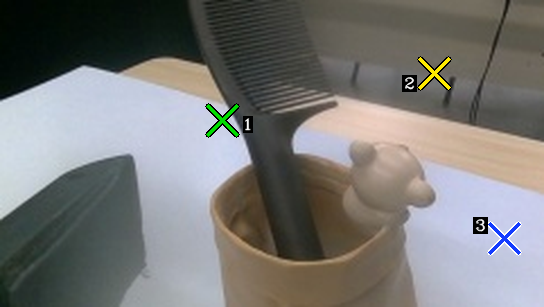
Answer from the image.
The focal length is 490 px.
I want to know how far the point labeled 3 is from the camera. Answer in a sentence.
The range from the camera to the point labeled 3 is 26.8 cm.
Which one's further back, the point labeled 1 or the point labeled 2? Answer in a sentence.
Ranking the point labeled 1 and the point labeled 2 by depth, the farther comes out as the point labeled 2.
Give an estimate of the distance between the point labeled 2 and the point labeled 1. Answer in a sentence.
The direct distance between the point labeled 2 and the point labeled 1 works out to 120.9 cm.
